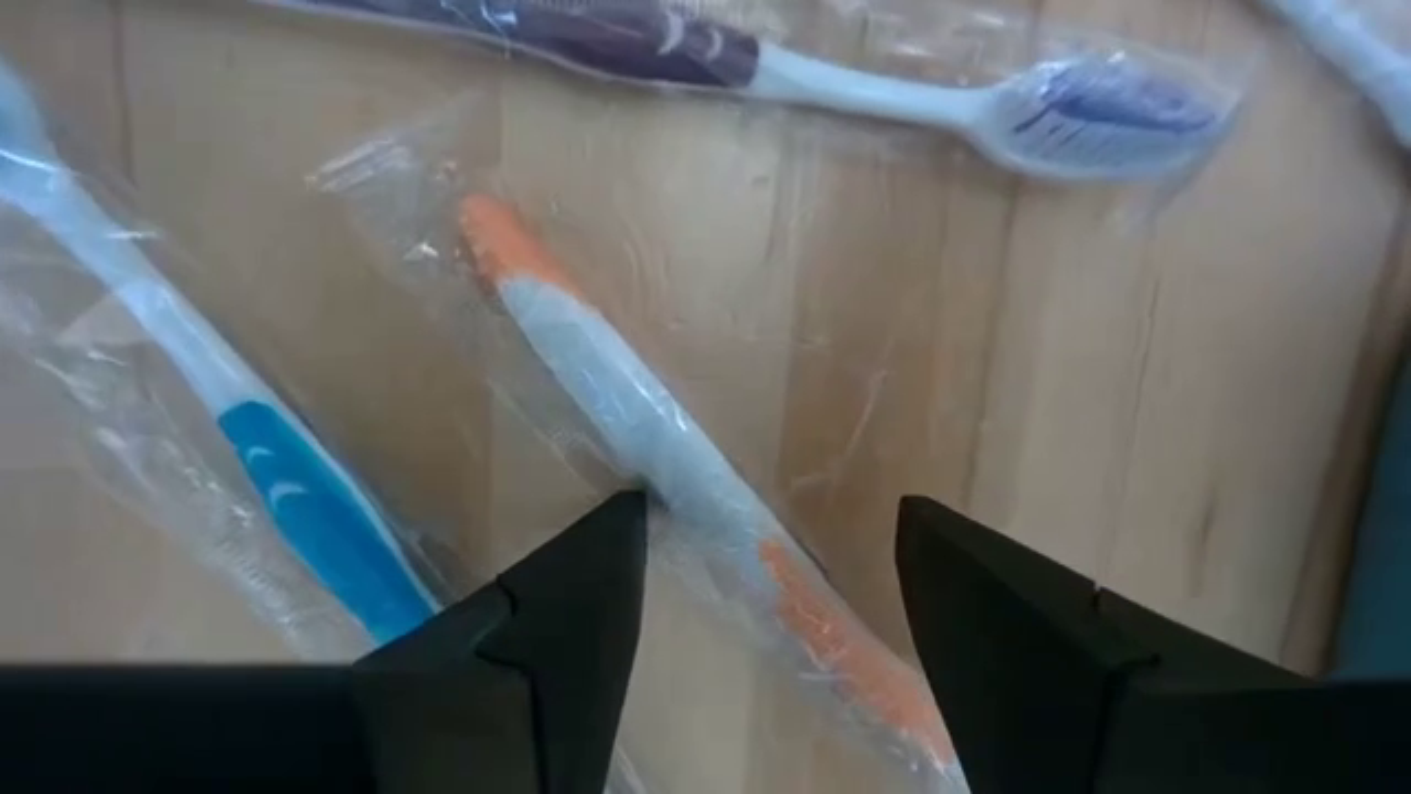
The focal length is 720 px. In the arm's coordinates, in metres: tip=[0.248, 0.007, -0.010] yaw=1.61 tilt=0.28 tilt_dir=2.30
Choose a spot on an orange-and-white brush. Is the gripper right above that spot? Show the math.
Orange-and-white brush: pixel (660, 477)
Spot straight below the gripper: (767, 512)
Offset right in the picture ≈ -0.018 m
Offset up in the picture ≈ 0.007 m
Picture right, in the arm's axes = (cos(yaw), sin(yaw)) = (cos(1.61), sin(1.61)) = (-0.039, 0.999)
Picture up, in the arm's axes = (-sin(yaw), cos(yaw)) = (-0.999, -0.039)
Move = offset right × picture right + offset up × picture up = -0.018 × (-0.039, 0.999) + 0.007 × (-0.999, -0.039) = (-0.006, -0.018) m
Target = tip + move = (0.248, 0.007) + (-0.006, -0.018) = (0.242, -0.011) m
Distance to move = √((-0.006)² + (-0.018)²) = 0.019 m
Lined up (within 0.02 m)? 0.019 < 0.02, so yes
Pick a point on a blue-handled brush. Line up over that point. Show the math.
Blue-handled brush: pixel (298, 508)
Spot straight below the gripper: (767, 512)
Offset right in the picture ≈ -0.067 m
Offset up in the picture ≈ 0.007 m
Picture right, in the arm's axes = (cos(yaw), sin(yaw)) = (cos(1.61), sin(1.61)) = (-0.039, 0.999)
Picture up, in the arm's axes = (-sin(yaw), cos(yaw)) = (-0.999, -0.039)
Move = offset right × picture right + offset up × picture up = -0.067 × (-0.039, 0.999) + 0.007 × (-0.999, -0.039) = (-0.004, -0.067) m
Target = tip + move = (0.248, 0.007) + (-0.004, -0.067) = (0.244, -0.060) m
Distance to move = √((-0.004)² + (-0.067)²) = 0.067 m
Already lined up (within 0.02 m)? 0.067 ≥ 0.02, so no
